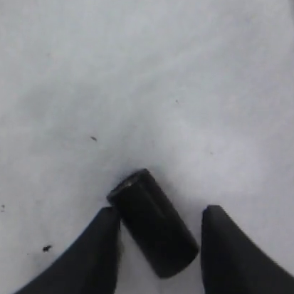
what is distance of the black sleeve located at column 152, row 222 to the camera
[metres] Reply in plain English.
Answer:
Seen from the camera, the black sleeve located at column 152, row 222 lies at a depth of 0.106 meters.
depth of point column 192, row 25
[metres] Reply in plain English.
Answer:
Point column 192, row 25 has a depth from the camera of 0.121 meters.
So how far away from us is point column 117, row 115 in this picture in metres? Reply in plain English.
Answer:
The range from the camera to point column 117, row 115 is 0.126 meters.
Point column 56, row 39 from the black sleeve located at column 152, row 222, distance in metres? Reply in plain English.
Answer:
The segment joining point column 56, row 39 and the black sleeve located at column 152, row 222 has a length of 0.069 meters.
